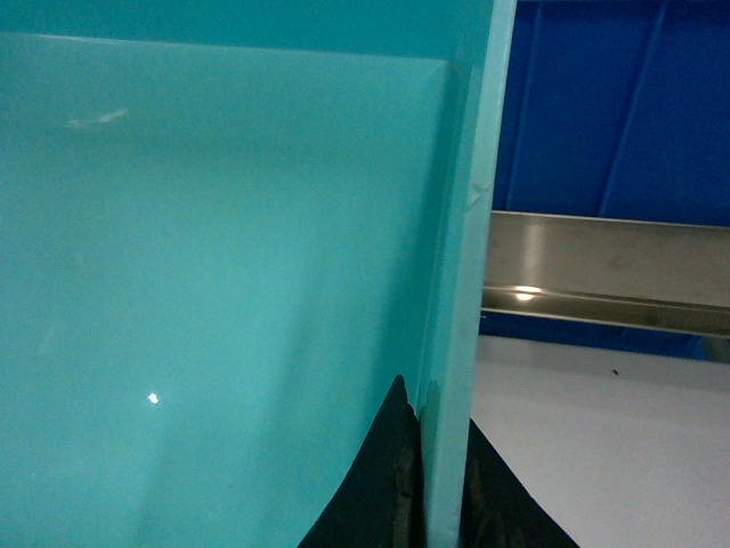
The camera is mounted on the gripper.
How far away does the spot at pixel (x=573, y=162) sit from the point where this was shot?
A: 93 cm B: 33 cm C: 19 cm D: 55 cm
B
Which is further off, the spot at pixel (x=105, y=417) or the spot at pixel (x=189, y=96)?
A: the spot at pixel (x=105, y=417) B: the spot at pixel (x=189, y=96)
B
How do the spot at pixel (x=492, y=466) and the spot at pixel (x=230, y=287) compare, which is closer to the camera?
A: the spot at pixel (x=230, y=287) B: the spot at pixel (x=492, y=466)
B
which one closer to camera, the spot at pixel (x=447, y=524) or the spot at pixel (x=504, y=407)?
A: the spot at pixel (x=447, y=524) B: the spot at pixel (x=504, y=407)
A
Please give distance of the spot at pixel (x=447, y=524) from the spot at pixel (x=573, y=162).
A: 31 cm B: 62 cm
A
